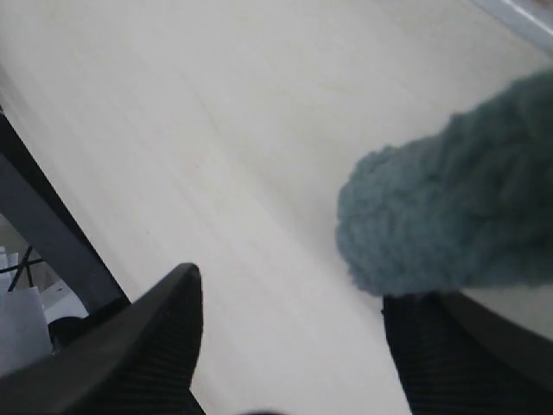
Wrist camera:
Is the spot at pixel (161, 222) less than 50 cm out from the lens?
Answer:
yes
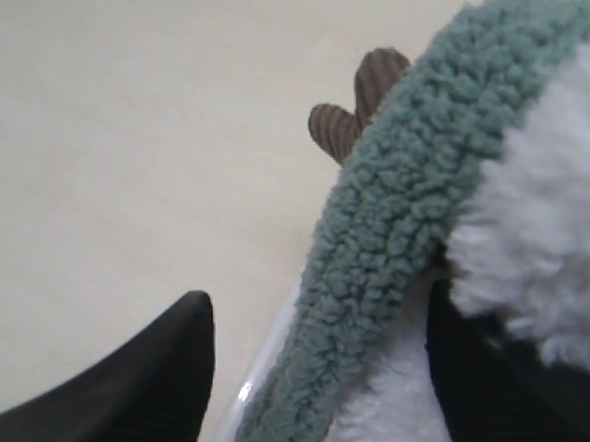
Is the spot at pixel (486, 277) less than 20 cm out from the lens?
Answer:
yes
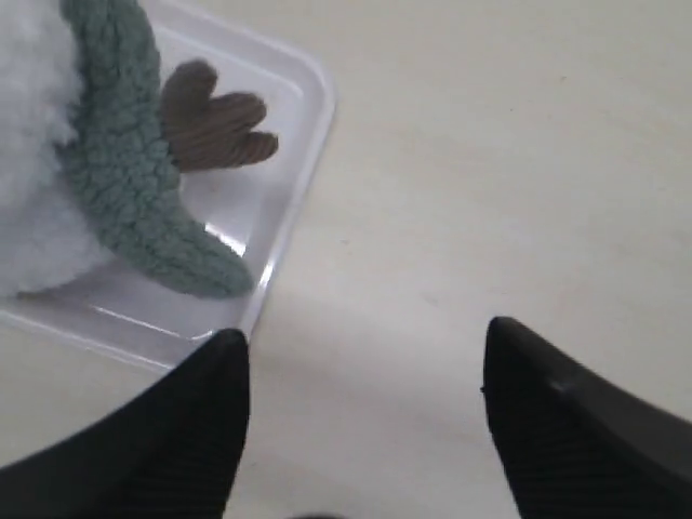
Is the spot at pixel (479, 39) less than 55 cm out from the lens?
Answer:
yes
